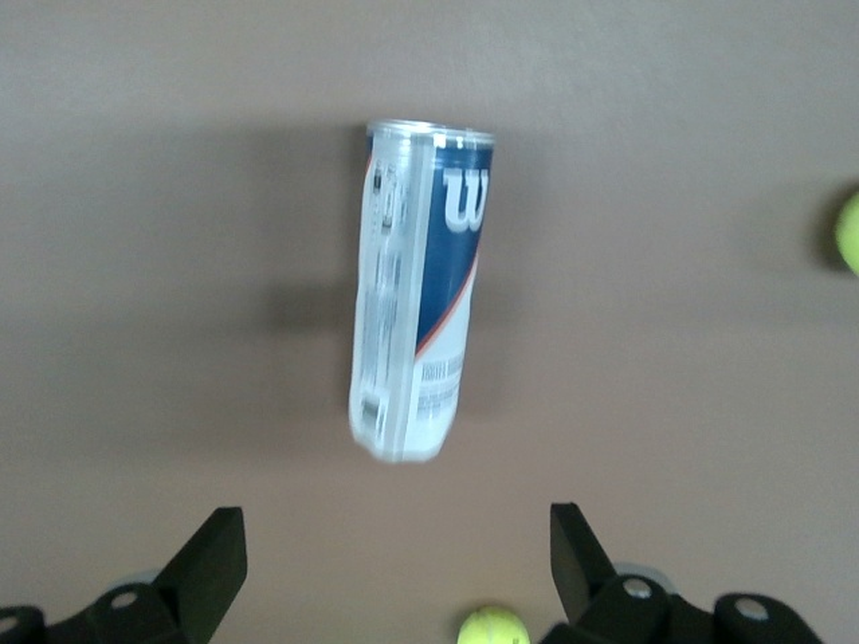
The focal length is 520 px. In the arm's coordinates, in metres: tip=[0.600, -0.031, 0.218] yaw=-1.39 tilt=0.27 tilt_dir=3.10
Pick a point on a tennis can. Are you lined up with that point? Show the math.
Tennis can: pixel (418, 294)
Where the gripper would land: (426, 330)
Offset right in the picture: about -0.004 m
Offset up in the picture: about 0.023 m
Picture right, in the arm's axes = (cos(yaw), sin(yaw)) = (cos(-1.39), sin(-1.39)) = (0.180, -0.984)
Picture up, in the arm's axes = (-sin(yaw), cos(yaw)) = (0.984, 0.180)
Move = offset right * picture right + offset up * picture up = -0.004 * (0.180, -0.984) + 0.023 * (0.984, 0.180) = (0.022, 0.008) m
Target = tip + move = (0.600, -0.031) + (0.022, 0.008) = (0.622, -0.023) m
Distance to move = sqrt(0.022^2 + 0.008^2) = 0.023 m
Lined up (within 0.02 m)? 0.023 >= 0.02, so no
